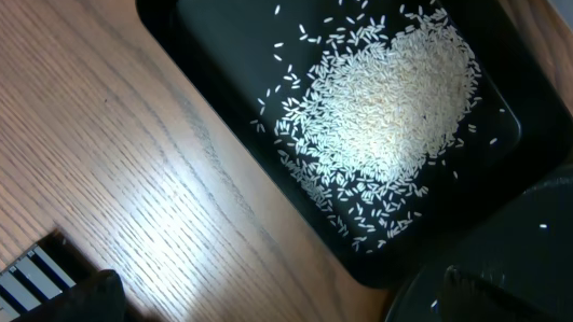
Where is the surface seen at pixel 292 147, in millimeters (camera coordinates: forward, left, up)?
(273, -5, 11)

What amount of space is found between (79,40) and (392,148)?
0.821ft

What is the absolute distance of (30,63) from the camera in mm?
259

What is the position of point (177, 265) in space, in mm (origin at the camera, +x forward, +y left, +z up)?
(290, 91, -87)

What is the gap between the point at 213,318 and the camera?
299 millimetres

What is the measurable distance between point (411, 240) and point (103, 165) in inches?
10.00

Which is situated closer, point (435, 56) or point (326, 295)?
point (435, 56)

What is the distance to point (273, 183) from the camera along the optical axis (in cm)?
28.0

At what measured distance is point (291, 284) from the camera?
11.67 inches

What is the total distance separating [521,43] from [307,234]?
0.666 feet

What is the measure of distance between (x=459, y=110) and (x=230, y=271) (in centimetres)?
22.5

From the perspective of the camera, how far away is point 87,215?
11.01 inches

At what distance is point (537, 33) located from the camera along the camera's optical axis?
26.8 cm

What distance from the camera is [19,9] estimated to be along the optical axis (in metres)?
0.252

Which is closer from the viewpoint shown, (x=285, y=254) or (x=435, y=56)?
(x=435, y=56)

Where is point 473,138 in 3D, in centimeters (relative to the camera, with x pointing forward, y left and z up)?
(27.7, -14.7, 1.8)

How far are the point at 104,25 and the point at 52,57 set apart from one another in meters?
0.047

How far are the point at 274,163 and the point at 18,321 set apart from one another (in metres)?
0.216

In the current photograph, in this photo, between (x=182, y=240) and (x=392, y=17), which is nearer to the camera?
(x=392, y=17)

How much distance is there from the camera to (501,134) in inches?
10.92

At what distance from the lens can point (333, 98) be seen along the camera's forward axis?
0.878ft
